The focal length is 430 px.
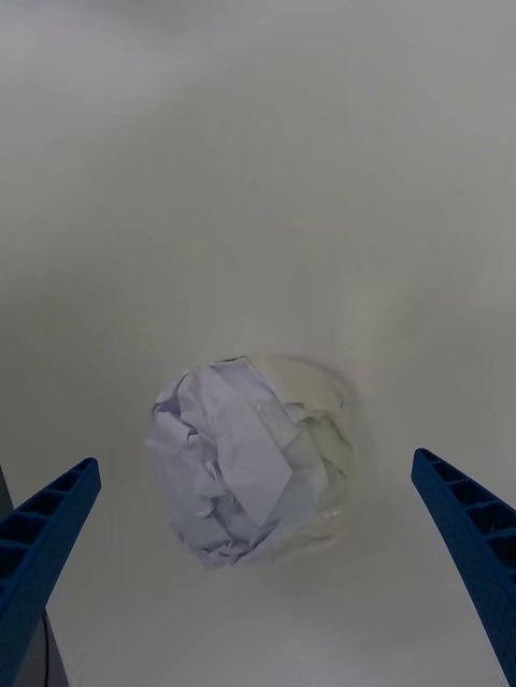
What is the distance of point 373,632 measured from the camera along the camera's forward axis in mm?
179

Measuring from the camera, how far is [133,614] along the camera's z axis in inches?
7.65

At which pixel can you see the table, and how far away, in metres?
[259,162], 0.199 metres

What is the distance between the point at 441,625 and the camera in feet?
0.576

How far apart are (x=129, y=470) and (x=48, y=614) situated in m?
0.081

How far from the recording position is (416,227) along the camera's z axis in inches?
7.36

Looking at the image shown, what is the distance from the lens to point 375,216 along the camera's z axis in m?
0.190

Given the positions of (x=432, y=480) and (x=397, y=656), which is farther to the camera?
(x=397, y=656)

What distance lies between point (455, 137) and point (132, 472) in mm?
213

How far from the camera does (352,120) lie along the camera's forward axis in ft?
0.636

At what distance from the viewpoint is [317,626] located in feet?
0.599

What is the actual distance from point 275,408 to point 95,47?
21.4cm

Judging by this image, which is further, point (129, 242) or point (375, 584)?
point (129, 242)

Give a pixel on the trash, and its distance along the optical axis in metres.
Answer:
[254,462], 0.113 metres

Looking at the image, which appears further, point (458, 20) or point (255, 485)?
point (458, 20)

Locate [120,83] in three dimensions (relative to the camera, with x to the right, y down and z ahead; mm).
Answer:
(-67, -134, 212)

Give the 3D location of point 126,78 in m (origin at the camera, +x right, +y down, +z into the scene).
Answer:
(-0.064, -0.136, 0.211)

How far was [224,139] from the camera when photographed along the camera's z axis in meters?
0.202

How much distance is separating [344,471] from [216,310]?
9.8 cm
